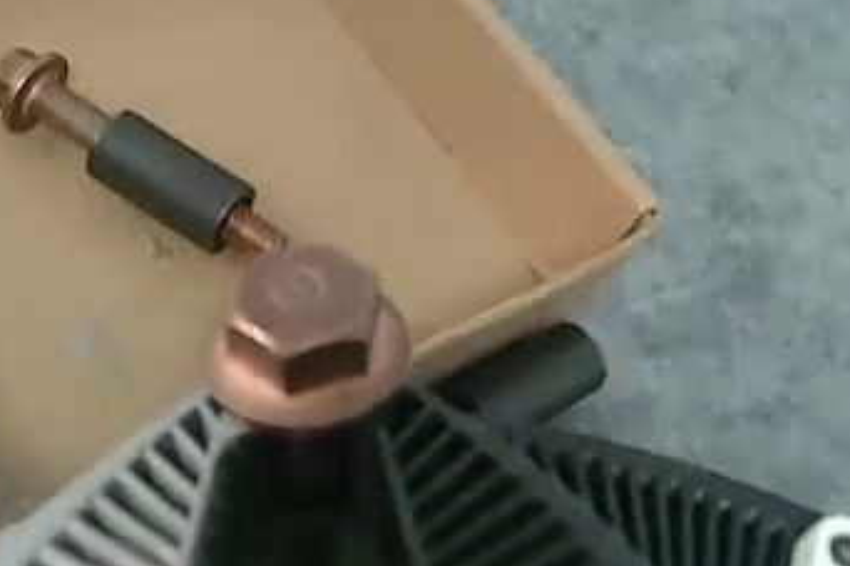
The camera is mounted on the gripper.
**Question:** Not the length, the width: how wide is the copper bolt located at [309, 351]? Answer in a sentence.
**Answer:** Edge to edge, the copper bolt located at [309, 351] spans 2.0 centimeters.

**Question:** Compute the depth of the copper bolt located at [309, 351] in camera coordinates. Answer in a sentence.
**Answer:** The copper bolt located at [309, 351] appears at a camera distance of 11.2 centimeters.

